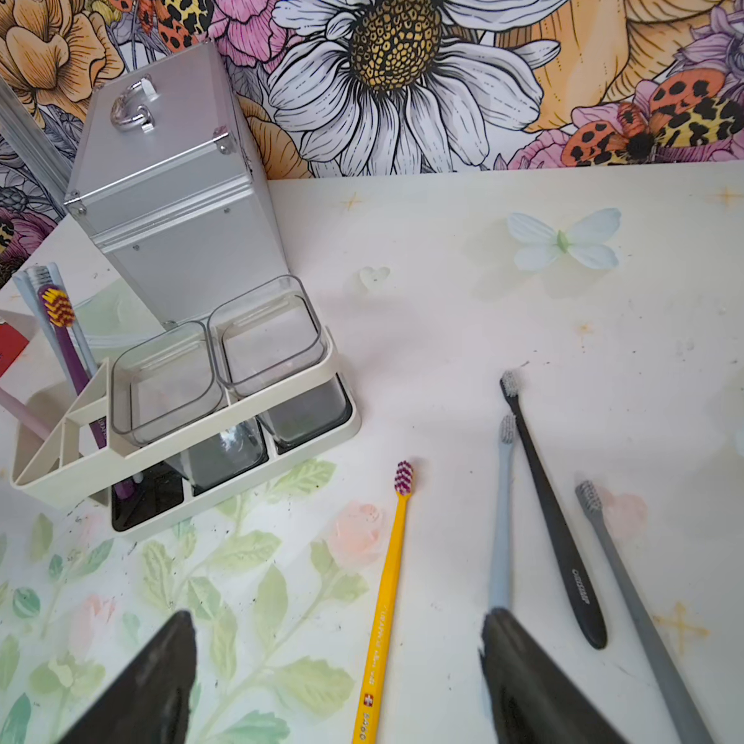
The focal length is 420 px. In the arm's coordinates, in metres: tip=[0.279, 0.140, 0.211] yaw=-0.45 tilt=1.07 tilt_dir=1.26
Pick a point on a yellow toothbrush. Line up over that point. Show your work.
Yellow toothbrush: pixel (384, 615)
Going straight down, the gripper lands at: (424, 666)
Error right in the picture ≈ -0.023 m
Error up in the picture ≈ 0.027 m
Picture right, in the arm's axes = (cos(yaw), sin(yaw)) = (cos(-0.45), sin(-0.45)) = (0.900, -0.435)
Picture up, in the arm's axes = (-sin(yaw), cos(yaw)) = (0.435, 0.900)
Move = error right · picture right + error up · picture up = -0.023 · (0.900, -0.435) + 0.027 · (0.435, 0.900) = (-0.009, 0.034) m
New position = tip + move = (0.279, 0.140) + (-0.009, 0.034) = (0.270, 0.174) m
Distance to move = √((-0.009)² + 0.034²) = 0.035 m
Already lined up (within 0.02 m)? 0.035 ≥ 0.02, so no
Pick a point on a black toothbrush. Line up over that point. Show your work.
Black toothbrush: pixel (582, 597)
Going straight down, the gripper lands at: (424, 666)
Error right in the picture ≈ 0.100 m
Error up in the picture ≈ 0.033 m
Picture right, in the arm's axes = (cos(yaw), sin(yaw)) = (cos(-0.45), sin(-0.45)) = (0.900, -0.435)
Picture up, in the arm's axes = (-sin(yaw), cos(yaw)) = (0.435, 0.900)
Move = error right · picture right + error up · picture up = 0.100 · (0.900, -0.435) + 0.033 · (0.435, 0.900) = (0.104, -0.014) m
New position = tip + move = (0.279, 0.140) + (0.104, -0.014) = (0.383, 0.126) m
Distance to move = √(0.104² + (-0.014)²) = 0.105 m
Already lined up (within 0.02 m)? 0.105 ≥ 0.02, so no
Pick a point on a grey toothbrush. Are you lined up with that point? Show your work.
Grey toothbrush: pixel (686, 717)
Going straight down, the gripper lands at: (424, 666)
Error right in the picture ≈ 0.136 m
Error up in the picture ≈ -0.021 m
Picture right, in the arm's axes = (cos(yaw), sin(yaw)) = (cos(-0.45), sin(-0.45)) = (0.900, -0.435)
Picture up, in the arm's axes = (-sin(yaw), cos(yaw)) = (0.435, 0.900)
Move = error right · picture right + error up · picture up = 0.136 · (0.900, -0.435) + (-0.021) · (0.435, 0.900) = (0.113, -0.078) m
New position = tip + move = (0.279, 0.140) + (0.113, -0.078) = (0.392, 0.062) m
Distance to move = √(0.113² + (-0.078)²) = 0.137 m
Lined up (within 0.02 m)? 0.137 ≥ 0.02, so no
